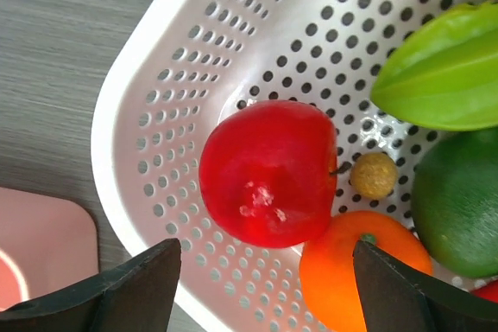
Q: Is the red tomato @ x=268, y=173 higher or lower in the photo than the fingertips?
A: higher
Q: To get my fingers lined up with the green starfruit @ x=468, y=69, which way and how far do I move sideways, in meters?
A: right: 0.091 m
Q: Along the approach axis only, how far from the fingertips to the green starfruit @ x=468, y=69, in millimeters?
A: approximately 62 mm
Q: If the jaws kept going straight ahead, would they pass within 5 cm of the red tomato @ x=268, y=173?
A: yes
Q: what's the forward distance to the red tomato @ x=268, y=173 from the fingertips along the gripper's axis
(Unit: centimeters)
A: approximately 2.5 cm
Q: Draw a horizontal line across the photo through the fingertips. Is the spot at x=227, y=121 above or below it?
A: above
